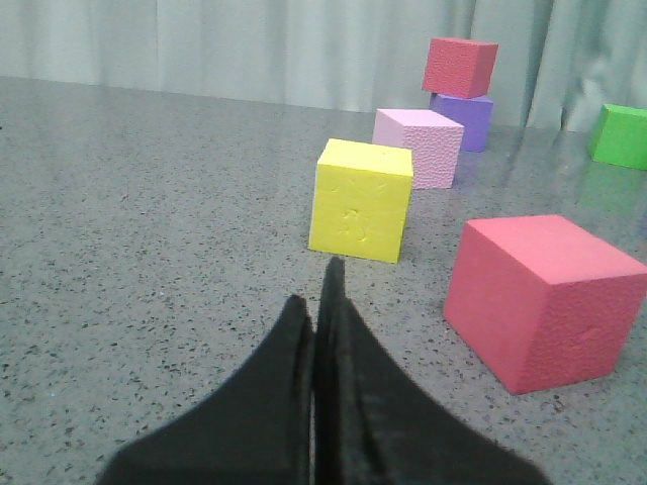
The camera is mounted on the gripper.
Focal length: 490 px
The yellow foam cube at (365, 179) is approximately 6 centimetres in width.
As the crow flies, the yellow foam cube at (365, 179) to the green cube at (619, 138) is 44 centimetres.
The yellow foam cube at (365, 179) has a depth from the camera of 30 centimetres.
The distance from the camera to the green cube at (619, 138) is 59 centimetres.
